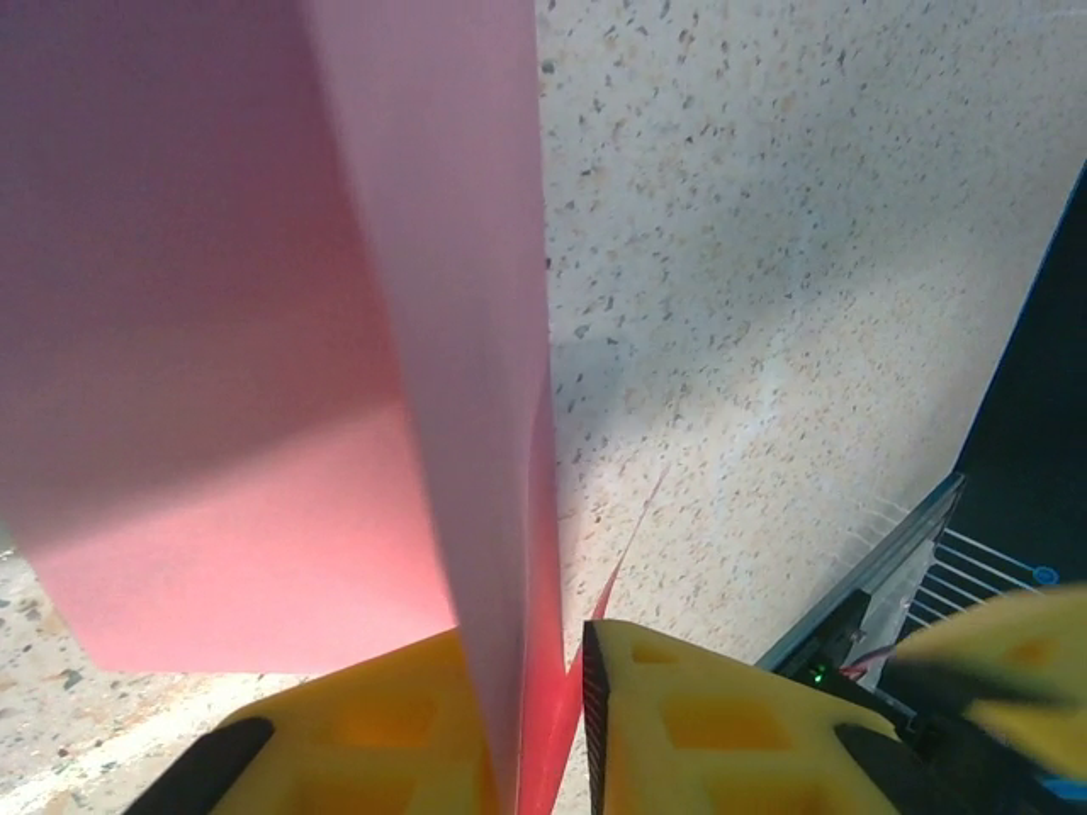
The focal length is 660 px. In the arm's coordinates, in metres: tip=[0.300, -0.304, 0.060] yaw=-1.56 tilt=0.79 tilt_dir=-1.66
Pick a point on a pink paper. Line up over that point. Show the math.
Pink paper: pixel (221, 289)
Going straight down, the gripper lands at: (376, 501)
Error right in the image ≈ -0.017 m
Error up in the image ≈ 0.045 m
Image right, in the arm's axes = (cos(yaw), sin(yaw)) = (cos(-1.56), sin(-1.56)) = (0.011, -1.000)
Image up, in the arm's axes = (-sin(yaw), cos(yaw)) = (1.000, 0.011)
Move = error right × image right + error up × image up = -0.017 × (0.011, -1.000) + 0.045 × (1.000, 0.011) = (0.045, 0.017) m
Goal = tip + move = (0.300, -0.304) + (0.045, 0.017) = (0.345, -0.287) m
Length of the move = √(0.045² + 0.017²) = 0.048 m
Already lined up (within 0.02 m)? 0.048 ≥ 0.02, so no
